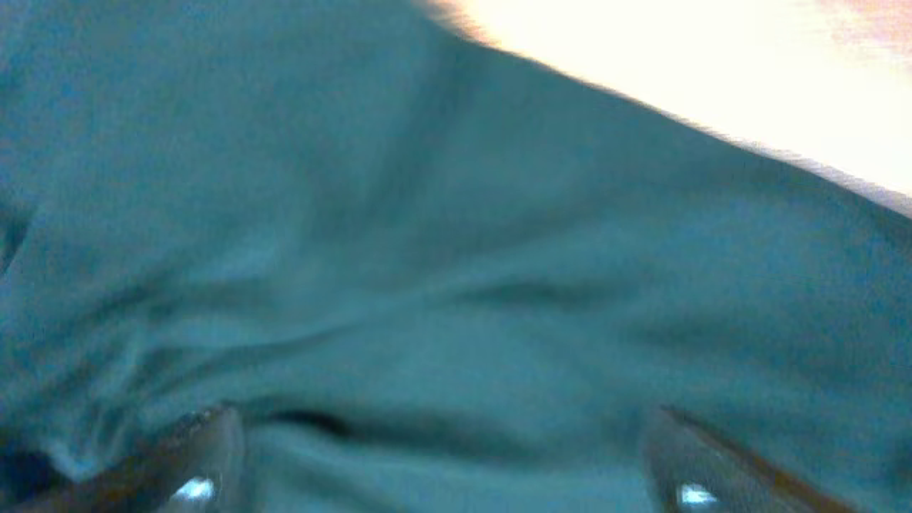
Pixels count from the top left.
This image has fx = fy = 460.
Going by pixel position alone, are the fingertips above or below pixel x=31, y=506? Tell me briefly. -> The fingertips appear above pixel x=31, y=506 in the photo.
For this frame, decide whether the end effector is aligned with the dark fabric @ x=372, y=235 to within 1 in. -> no
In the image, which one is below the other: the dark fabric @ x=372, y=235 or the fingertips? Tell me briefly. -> The fingertips appear below the dark fabric @ x=372, y=235 in the image.
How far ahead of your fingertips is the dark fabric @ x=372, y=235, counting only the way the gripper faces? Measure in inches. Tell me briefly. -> 4.8 in ahead.
